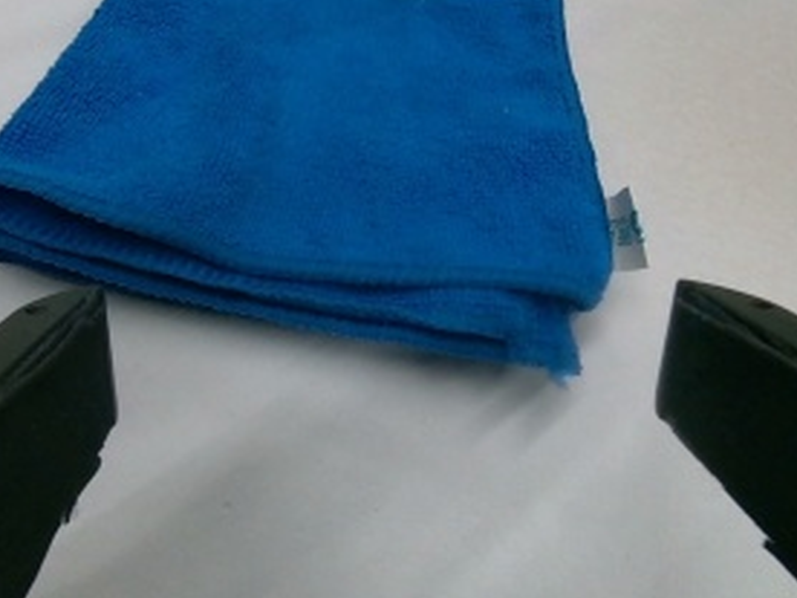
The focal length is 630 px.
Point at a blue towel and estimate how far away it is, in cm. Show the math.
Pixel: (293, 151)
Edge pixels: (38, 84), (600, 188)
Apparent span = sqrt((600 - 38)**2 + (188 - 84)**2) = 572 px
Actual span ~ 15.4 cm
Depth = focal length * actual span / apparent span = 630 * 15.4 / 572 = 17.0 cm
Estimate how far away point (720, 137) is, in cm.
21.5
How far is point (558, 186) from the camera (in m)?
0.17
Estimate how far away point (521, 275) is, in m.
0.15
